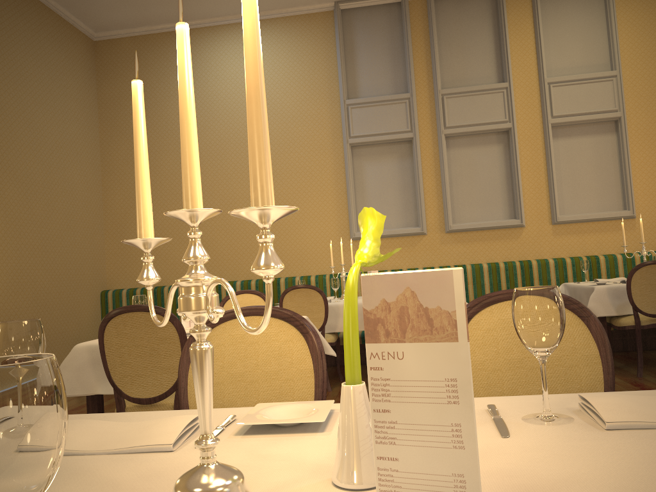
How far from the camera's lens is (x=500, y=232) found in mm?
6946

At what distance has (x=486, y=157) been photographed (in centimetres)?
707

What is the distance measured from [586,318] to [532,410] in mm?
600

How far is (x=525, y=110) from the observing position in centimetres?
696

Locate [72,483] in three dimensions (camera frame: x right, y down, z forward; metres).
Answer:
(-0.37, 0.35, 0.83)

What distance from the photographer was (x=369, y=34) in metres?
7.32

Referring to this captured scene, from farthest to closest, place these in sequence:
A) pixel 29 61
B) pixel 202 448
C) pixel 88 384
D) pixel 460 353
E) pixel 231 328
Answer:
1. pixel 29 61
2. pixel 88 384
3. pixel 231 328
4. pixel 202 448
5. pixel 460 353

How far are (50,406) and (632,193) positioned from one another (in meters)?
7.36

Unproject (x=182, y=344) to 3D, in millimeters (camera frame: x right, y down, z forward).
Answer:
(-683, 461, 2662)

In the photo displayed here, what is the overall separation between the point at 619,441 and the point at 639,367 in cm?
446

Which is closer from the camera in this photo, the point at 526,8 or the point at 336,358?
the point at 336,358

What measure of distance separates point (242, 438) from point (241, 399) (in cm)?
63

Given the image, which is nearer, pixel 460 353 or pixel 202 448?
pixel 460 353

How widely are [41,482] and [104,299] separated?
7469 millimetres

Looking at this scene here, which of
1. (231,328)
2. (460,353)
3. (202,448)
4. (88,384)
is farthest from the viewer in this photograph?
(88,384)

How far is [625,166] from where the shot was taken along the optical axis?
6744mm

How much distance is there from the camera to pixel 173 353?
267 cm

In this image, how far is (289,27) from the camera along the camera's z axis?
739 centimetres

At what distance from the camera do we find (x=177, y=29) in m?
0.70

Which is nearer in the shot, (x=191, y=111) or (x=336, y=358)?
(x=191, y=111)

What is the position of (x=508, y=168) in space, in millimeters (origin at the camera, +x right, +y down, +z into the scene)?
(2241, -964, 7034)

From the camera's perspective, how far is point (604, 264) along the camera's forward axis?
6605 millimetres

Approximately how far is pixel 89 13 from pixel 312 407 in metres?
7.42
